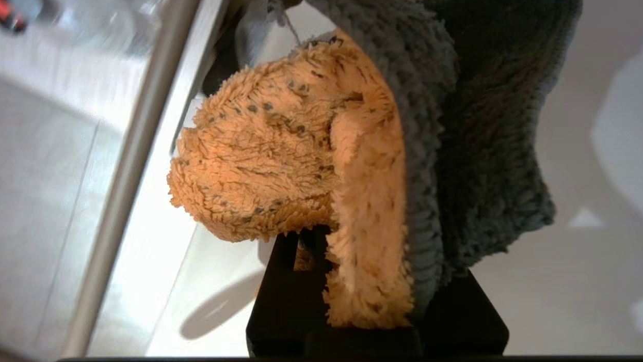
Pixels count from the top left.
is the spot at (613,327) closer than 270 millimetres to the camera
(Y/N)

Y

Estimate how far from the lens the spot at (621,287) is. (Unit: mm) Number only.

152

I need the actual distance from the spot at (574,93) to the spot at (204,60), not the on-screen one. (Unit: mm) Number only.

147

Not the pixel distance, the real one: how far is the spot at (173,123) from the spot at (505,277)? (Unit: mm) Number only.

167

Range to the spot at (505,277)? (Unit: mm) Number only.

156

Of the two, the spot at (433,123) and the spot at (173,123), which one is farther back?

spot at (173,123)

